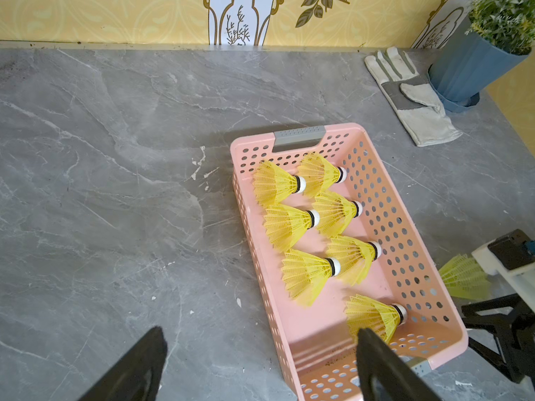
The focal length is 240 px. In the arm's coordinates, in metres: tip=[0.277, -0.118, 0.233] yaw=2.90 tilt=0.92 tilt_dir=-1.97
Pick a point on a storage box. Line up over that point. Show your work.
Storage box: pixel (393, 229)
Going straight down, the gripper lands at: (221, 330)
Error right in the image ≈ 0.230 m
Error up in the image ≈ 0.119 m
Image right, in the arm's axes = (cos(yaw), sin(yaw)) = (cos(2.90), sin(2.90)) = (-0.971, 0.239)
Image up, in the arm's axes = (-sin(yaw), cos(yaw)) = (-0.239, -0.971)
Move = error right × image right + error up × image up = 0.230 × (-0.971, 0.239) + 0.119 × (-0.239, -0.971) = (-0.252, -0.061) m
New position = tip + move = (0.277, -0.118) + (-0.252, -0.061) = (0.025, -0.179) m
Length of the move = √((-0.252)² + (-0.061)²) = 0.259 m
Already lined up (within 0.02 m)? 0.259 ≥ 0.02, so no
